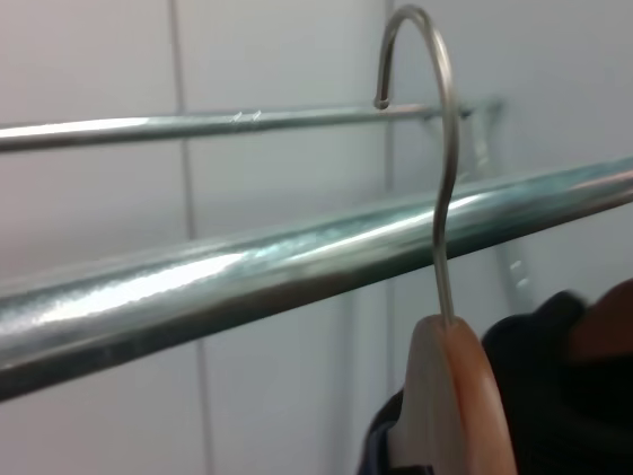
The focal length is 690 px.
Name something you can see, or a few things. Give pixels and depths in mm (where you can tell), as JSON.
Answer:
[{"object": "metal hook", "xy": [442, 198]}, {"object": "clothes rack", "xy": [238, 282], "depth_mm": 188}]

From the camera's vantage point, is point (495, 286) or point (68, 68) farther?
point (495, 286)

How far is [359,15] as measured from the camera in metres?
1.035

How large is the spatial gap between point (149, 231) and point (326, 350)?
39.2 centimetres

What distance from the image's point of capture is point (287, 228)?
209mm

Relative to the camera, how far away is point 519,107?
976mm

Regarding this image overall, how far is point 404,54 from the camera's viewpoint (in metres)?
1.091

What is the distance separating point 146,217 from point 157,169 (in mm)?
59

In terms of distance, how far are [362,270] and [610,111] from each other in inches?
30.84

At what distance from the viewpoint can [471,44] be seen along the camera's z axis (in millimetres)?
1009

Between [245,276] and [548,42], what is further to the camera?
[548,42]

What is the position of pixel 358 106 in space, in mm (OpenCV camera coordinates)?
(50, -156, 824)

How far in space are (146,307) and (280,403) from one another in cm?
91.5

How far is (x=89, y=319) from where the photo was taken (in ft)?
0.521

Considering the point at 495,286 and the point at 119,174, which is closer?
the point at 119,174

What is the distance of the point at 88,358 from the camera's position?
0.159 metres

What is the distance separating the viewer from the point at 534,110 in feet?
3.159

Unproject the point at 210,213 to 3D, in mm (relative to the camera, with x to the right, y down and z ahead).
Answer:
(-137, -31, 893)
